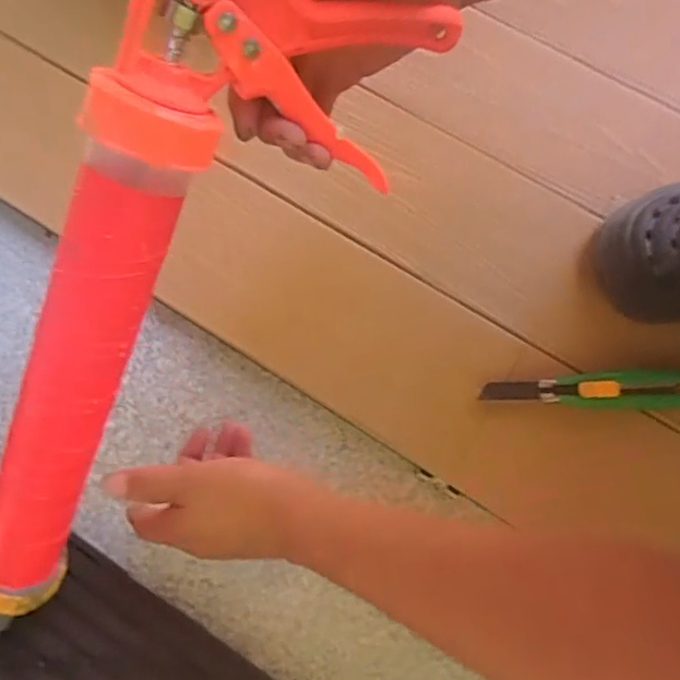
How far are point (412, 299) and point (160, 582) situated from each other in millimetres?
341

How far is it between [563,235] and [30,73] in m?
0.58

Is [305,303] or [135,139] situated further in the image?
[305,303]

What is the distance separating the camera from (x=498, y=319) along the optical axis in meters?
0.58

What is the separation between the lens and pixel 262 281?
586 mm

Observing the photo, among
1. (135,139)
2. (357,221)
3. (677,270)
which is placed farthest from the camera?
(357,221)

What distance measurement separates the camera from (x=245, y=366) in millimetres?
591

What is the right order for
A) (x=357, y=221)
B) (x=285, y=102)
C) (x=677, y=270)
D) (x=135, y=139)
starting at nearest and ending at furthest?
(x=135, y=139)
(x=285, y=102)
(x=677, y=270)
(x=357, y=221)

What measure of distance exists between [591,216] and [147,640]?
1.836ft

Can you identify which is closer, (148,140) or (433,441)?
(148,140)

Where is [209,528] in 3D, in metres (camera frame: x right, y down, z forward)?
(-0.081, 0.116, 0.384)

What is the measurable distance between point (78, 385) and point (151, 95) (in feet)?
0.56

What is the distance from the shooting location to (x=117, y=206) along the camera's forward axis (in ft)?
0.99

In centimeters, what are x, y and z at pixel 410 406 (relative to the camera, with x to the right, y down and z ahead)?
(6.4, 5.9, 55.4)

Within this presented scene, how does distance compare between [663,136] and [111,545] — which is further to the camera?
[663,136]

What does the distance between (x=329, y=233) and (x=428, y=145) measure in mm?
139

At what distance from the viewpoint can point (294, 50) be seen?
1.021ft

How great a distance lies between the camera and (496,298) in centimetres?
58.8

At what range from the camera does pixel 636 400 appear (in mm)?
551

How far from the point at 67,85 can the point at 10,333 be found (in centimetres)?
26.1

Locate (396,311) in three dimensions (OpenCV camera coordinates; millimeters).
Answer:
(54, -28, 588)

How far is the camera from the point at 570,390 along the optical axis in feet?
1.79

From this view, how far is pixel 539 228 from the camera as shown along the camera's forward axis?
1.999ft
